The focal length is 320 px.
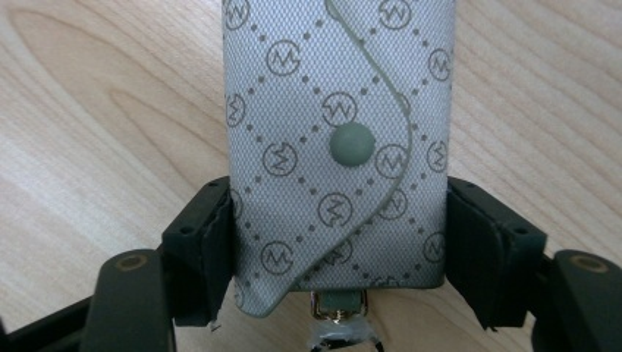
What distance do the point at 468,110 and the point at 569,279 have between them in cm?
6.3

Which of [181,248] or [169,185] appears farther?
[169,185]

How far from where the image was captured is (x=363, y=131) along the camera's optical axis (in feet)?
0.242

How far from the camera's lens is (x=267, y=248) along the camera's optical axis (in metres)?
0.080

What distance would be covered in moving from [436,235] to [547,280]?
0.024 metres

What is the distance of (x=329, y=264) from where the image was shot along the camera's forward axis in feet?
0.263

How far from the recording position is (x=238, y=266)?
8.3cm

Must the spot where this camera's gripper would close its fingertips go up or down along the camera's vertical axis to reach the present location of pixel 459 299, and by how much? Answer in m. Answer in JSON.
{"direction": "down", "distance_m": 0.037}

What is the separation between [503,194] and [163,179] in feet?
0.380

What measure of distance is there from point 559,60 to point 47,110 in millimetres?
170

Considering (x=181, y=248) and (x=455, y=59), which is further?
(x=455, y=59)

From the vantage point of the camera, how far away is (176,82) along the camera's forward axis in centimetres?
10.5

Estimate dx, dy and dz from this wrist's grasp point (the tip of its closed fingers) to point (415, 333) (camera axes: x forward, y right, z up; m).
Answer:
(0.001, 0.029, -0.050)

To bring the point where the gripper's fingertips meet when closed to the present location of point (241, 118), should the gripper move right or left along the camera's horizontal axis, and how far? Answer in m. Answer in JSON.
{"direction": "left", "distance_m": 0.025}

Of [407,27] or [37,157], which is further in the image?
[37,157]

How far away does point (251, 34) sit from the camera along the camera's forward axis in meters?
0.073

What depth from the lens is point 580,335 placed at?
4.9cm

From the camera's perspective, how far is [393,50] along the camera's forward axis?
73mm

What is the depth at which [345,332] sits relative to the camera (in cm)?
8.0

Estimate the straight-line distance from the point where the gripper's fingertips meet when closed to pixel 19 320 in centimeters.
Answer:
12.1

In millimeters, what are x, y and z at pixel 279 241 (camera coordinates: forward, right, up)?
(79, -8, -16)

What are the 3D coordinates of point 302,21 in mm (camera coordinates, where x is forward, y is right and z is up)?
(71, -2, 35)

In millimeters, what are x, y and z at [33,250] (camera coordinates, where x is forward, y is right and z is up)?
(110, -97, -26)

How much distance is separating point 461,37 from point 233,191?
0.284 feet
